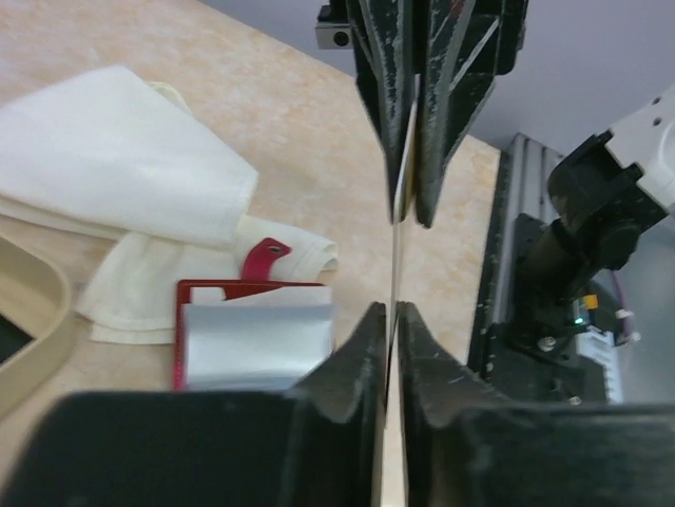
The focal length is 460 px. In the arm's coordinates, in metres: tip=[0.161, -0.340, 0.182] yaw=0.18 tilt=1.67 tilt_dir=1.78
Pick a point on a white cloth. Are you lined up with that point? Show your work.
White cloth: at (93, 161)
Going straight down, the gripper lands at: (296, 487)
Error right in the image ≈ -0.187 m
Error up in the image ≈ 0.192 m
Image right, in the arm's axes = (cos(yaw), sin(yaw)) = (cos(0.18), sin(0.18)) = (0.984, 0.179)
Image up, in the arm's axes = (-sin(yaw), cos(yaw)) = (-0.179, 0.984)
Move = error right · image right + error up · image up = -0.187 · (0.984, 0.179) + 0.192 · (-0.179, 0.984) = (-0.218, 0.155) m
Target = tip + move = (0.161, -0.340) + (-0.218, 0.155) = (-0.057, -0.185) m
Distance to move = √((-0.218)² + 0.155²) = 0.267 m
Lined up (within 0.02 m)? 0.267 ≥ 0.02, so no
